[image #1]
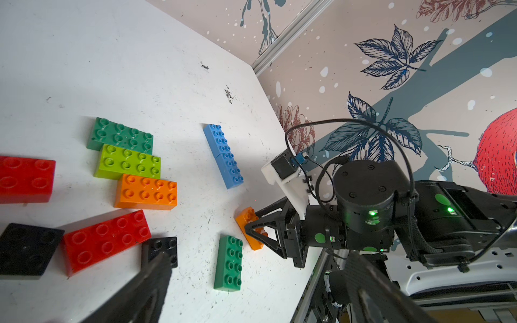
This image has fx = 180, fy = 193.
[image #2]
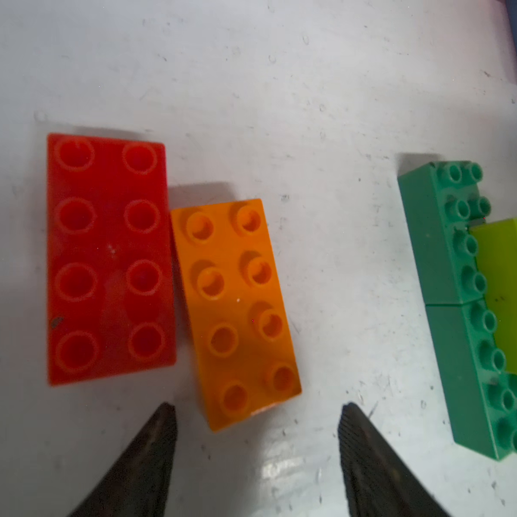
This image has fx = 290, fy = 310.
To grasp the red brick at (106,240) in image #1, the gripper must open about 3.1 cm.
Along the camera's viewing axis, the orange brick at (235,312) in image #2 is 9.1 cm out.
